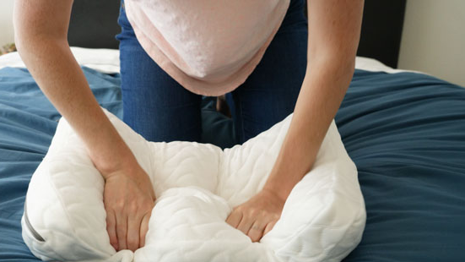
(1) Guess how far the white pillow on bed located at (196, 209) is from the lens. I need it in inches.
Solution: around 44.7 in
